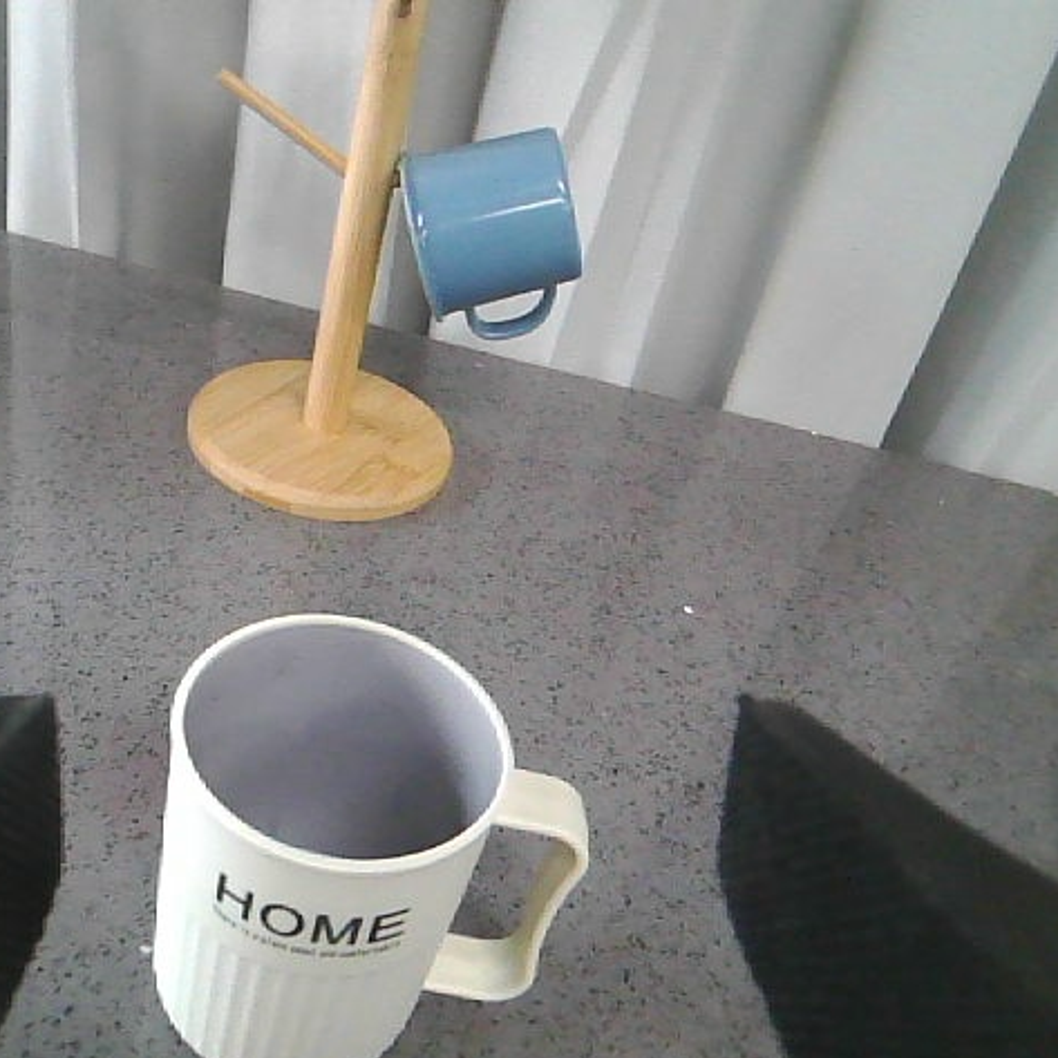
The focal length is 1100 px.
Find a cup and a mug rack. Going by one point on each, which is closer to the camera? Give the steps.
Cup: at (343, 781), depth ≈ 33.1 cm
Mug rack: at (318, 437), depth ≈ 53.2 cm
Depths: 33.1 < 53.2
Closer: cup
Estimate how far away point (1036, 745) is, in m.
0.47
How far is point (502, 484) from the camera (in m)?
0.55
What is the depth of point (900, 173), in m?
0.58
